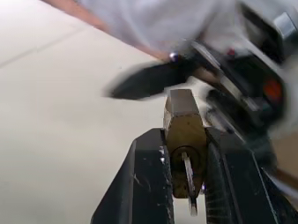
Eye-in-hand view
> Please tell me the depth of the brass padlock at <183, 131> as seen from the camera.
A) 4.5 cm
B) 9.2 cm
B)
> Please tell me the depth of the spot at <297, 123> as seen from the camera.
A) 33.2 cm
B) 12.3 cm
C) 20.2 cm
C)
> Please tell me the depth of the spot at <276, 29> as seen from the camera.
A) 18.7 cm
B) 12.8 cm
A)
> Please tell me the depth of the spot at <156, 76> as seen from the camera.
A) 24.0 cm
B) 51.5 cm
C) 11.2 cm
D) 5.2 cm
A)
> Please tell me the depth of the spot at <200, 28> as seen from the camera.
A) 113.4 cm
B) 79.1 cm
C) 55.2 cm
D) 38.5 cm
B)
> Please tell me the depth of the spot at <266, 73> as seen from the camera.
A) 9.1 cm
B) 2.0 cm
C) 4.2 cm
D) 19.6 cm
D)
